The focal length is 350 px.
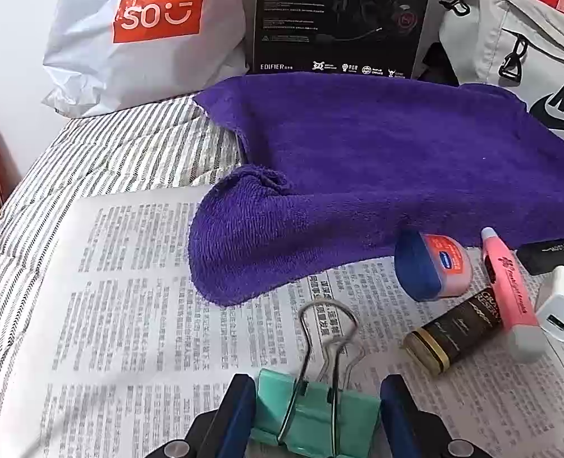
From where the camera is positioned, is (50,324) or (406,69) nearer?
(50,324)

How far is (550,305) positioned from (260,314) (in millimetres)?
147

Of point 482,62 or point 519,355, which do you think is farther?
point 482,62

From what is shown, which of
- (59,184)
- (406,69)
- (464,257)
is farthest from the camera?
(406,69)

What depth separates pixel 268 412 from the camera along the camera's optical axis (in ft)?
0.329

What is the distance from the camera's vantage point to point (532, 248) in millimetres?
176

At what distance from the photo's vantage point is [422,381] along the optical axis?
121 millimetres

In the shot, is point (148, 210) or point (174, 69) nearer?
point (148, 210)

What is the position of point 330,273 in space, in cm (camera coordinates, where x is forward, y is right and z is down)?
(16.8, 2.4, 2.2)

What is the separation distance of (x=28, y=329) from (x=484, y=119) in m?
0.448

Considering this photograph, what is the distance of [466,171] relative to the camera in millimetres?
245

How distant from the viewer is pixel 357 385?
12.2 cm

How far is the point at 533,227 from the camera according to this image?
176 millimetres

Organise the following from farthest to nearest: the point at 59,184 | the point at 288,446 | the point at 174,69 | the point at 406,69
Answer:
1. the point at 406,69
2. the point at 174,69
3. the point at 59,184
4. the point at 288,446

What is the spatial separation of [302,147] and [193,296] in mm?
147

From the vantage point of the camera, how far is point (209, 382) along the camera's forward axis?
0.123 m

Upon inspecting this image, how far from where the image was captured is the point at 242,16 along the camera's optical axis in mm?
352

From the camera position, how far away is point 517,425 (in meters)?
0.099

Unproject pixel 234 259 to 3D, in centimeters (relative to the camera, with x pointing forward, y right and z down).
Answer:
(14.8, -2.1, 1.3)

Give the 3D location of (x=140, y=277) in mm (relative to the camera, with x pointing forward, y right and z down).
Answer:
(163, -72, 22)

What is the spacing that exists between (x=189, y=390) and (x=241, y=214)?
0.243 feet

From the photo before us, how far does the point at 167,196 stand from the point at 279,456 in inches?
6.54

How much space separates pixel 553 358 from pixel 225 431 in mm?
162
